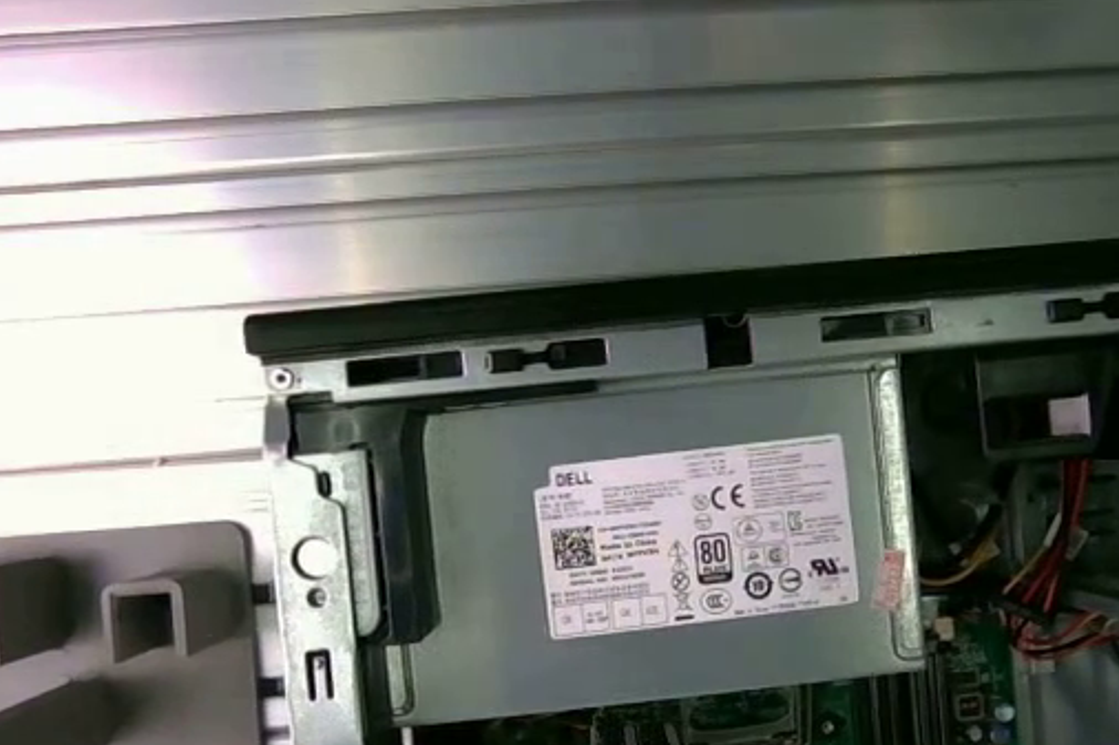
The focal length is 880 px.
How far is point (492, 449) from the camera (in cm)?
21.5
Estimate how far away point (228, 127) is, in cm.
36.7
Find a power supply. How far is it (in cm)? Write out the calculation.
Pixel: (668, 571)
Edges: (435, 563), (897, 518)
Apparent span = √((897 − 435)² + (563 − 518)²) = 464 px
Physical span ≈ 11.5 cm
Distance from the camera = focal length × physical span ÷ apparent span = 880 × 11.5 ÷ 464 = 21.8 cm
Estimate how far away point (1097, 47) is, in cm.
37.7
